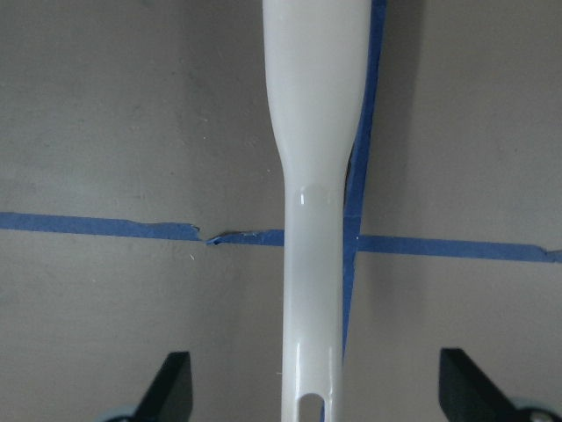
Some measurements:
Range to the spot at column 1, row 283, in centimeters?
I'd say 23.8 cm.

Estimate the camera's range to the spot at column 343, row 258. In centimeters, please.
It's 22.7 cm away.

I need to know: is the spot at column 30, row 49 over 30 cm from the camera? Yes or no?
no

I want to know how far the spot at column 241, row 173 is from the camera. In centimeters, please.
Estimated at 21.4 cm.

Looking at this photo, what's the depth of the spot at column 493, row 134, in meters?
Its depth is about 0.205 m.

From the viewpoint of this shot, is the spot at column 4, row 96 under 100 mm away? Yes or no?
no

